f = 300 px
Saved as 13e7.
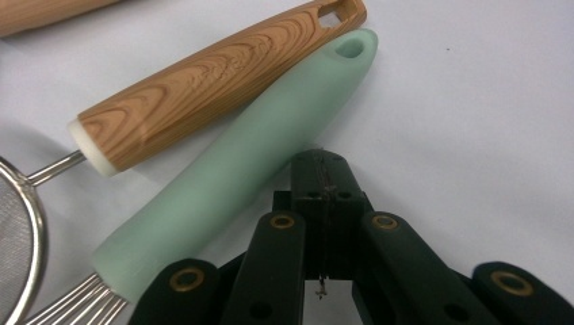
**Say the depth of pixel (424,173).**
123 millimeters

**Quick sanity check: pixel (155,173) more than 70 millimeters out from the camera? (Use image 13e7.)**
Yes

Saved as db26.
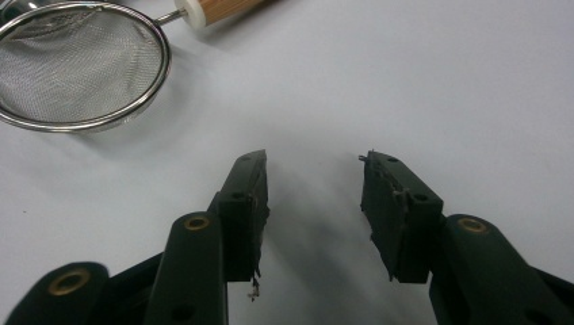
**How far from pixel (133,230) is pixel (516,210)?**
151 millimeters

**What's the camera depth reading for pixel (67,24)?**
156 millimeters

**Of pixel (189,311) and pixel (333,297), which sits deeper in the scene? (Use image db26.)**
Pixel (333,297)

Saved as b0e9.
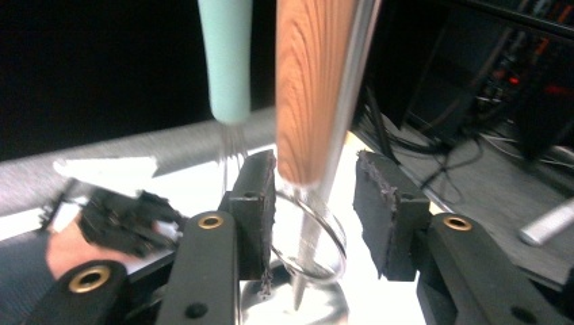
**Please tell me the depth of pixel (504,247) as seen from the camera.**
1183 millimeters

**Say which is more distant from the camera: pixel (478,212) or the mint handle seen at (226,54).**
Pixel (478,212)

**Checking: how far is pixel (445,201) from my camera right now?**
1347 millimeters

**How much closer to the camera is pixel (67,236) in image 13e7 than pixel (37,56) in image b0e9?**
884 millimeters

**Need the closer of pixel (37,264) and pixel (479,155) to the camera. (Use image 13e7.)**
Pixel (37,264)

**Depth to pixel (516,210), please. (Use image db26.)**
116 millimeters

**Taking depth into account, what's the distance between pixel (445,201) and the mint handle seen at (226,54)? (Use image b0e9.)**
1447 millimeters

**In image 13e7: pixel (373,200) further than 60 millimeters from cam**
Yes

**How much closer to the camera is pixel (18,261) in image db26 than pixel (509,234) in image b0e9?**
1123 millimeters

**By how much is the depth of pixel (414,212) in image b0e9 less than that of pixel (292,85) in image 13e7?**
33 millimeters

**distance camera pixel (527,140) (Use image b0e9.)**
1472 millimeters

